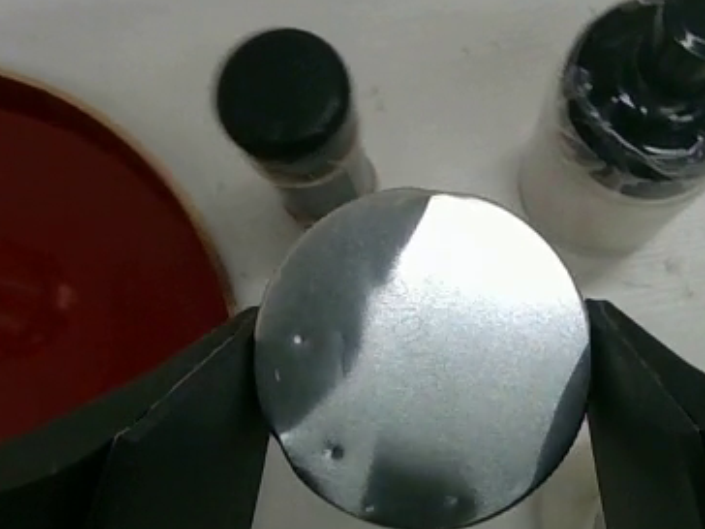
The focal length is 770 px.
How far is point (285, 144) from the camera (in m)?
0.22
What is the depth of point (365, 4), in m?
0.35
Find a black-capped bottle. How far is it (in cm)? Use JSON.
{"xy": [651, 109], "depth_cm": 21.2}
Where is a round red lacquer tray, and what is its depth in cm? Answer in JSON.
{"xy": [70, 270], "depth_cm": 31.2}
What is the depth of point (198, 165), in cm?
32.8
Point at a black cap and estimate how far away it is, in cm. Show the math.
Location: (285, 90)
Endpoints: (217, 94), (349, 94)
Size in the image = 349 - 217 = 132 px
True size ≈ 3.9 cm
Depth = focal length × true size / size in the image = 770 × 3.9 / 132 = 22.8 cm
